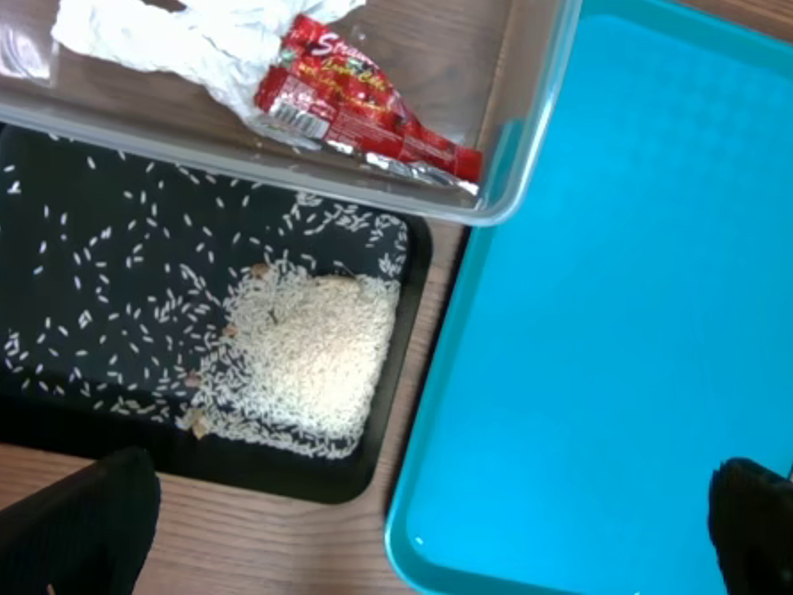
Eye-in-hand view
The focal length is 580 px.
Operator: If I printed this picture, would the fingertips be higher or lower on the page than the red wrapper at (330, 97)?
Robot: lower
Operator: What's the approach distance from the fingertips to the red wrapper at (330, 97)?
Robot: 10.4 in
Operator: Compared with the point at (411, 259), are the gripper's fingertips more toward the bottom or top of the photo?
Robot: bottom
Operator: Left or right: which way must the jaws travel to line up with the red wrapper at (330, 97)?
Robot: left
